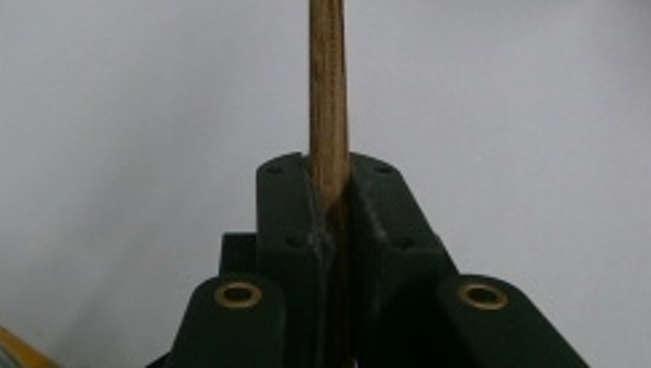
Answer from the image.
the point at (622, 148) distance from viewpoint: 24.6 cm.
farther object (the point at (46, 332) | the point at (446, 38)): The point at (446, 38).
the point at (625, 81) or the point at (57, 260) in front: The point at (57, 260).
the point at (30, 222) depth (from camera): 19.4 cm.
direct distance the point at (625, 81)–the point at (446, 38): 7.9 cm.
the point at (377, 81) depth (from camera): 23.7 cm.
